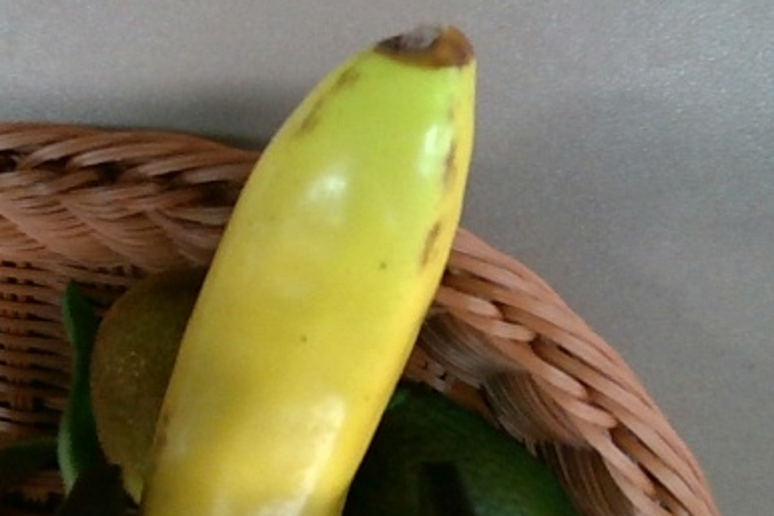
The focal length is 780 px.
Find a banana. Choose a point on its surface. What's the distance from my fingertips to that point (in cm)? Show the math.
Where the fingertips would meet: pixel (268, 498), depth ~ 16.4 cm
Banana: pixel (321, 282), depth ~ 12.8 cm
Ahead = object depth - fingertip depth = 12.8 - 16.4 = -3.6 cm
Right of the fingertips ~ 1.1 cm
Down from the fingertips ~ -4.9 cm
Total distance = sqrt(ahead**2 + right**2 + down**2) = sqrt((-3.6)**2 + 1.1**2 + (-4.9)**2) = 6.2 cm
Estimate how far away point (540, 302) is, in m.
0.153
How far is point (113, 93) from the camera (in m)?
0.227
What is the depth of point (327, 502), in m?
0.140
